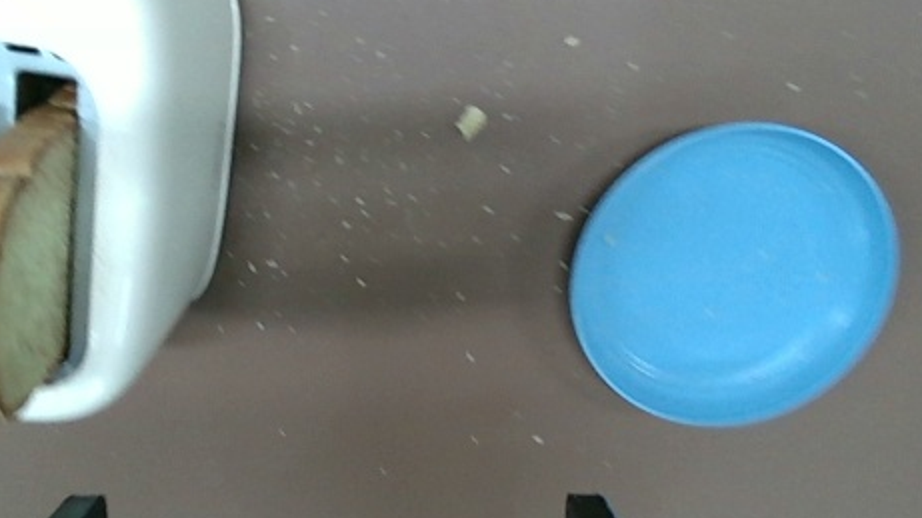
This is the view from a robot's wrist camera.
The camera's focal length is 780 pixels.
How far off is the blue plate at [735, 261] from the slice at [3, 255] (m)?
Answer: Approximately 0.418 m.
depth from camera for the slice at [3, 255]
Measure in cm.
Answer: Estimated at 25.8 cm.
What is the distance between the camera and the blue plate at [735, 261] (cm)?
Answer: The camera is 48.9 cm from the blue plate at [735, 261].
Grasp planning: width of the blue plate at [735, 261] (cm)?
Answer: Just about 19.8 cm.
